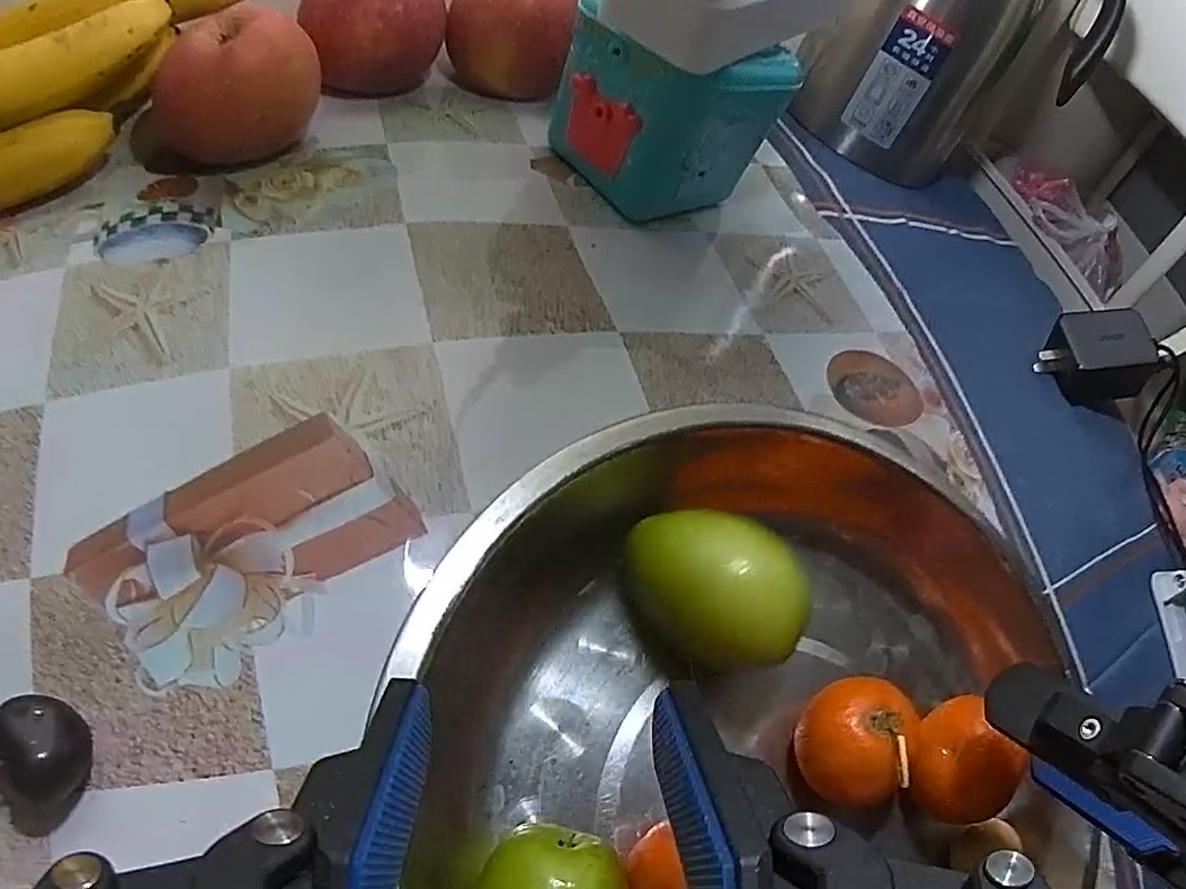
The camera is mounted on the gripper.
Q1. Towing the steel thermos and the blurred green fruit at (716,588) away from the lens together, is the steel thermos the trailing one?
A1. No

Q2. If only the right half of the picture were blacked out, would the steel thermos be mostly blacked out too?
A2. Yes

Q3. If this photo is mirrored horizontally, which side of the steel thermos will the blurred green fruit at (716,588) be on, left or right?
A3. Right

Q4. With view-space z negative in front of the camera, would the steel thermos or the blurred green fruit at (716,588) have a z of smaller magnitude? Answer the steel thermos or the blurred green fruit at (716,588).
A4. The blurred green fruit

